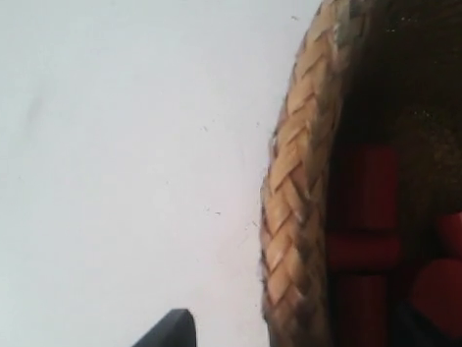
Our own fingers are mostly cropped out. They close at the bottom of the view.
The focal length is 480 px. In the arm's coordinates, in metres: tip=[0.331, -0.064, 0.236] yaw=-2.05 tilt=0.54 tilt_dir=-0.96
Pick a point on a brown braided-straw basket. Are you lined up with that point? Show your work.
Brown braided-straw basket: at (295, 197)
Spot straight below the gripper: (294, 343)
Gap right in the image ≈ -0.005 m
Gap up in the image ≈ 0.035 m
Image right, in the arm's axes = (cos(yaw), sin(yaw)) = (cos(-2.05), sin(-2.05)) = (-0.461, -0.887)
Image up, in the arm's axes = (-sin(yaw), cos(yaw)) = (0.887, -0.461)
Move = gap right × image right + gap up × image up = -0.005 × (-0.461, -0.887) + 0.035 × (0.887, -0.461) = (0.033, -0.012) m
Target = tip + move = (0.331, -0.064) + (0.033, -0.012) = (0.364, -0.076) m
Length of the move = √(0.033² + (-0.012)²) = 0.035 m
Lined up (within 0.02 m)? 0.035 ≥ 0.02, so no
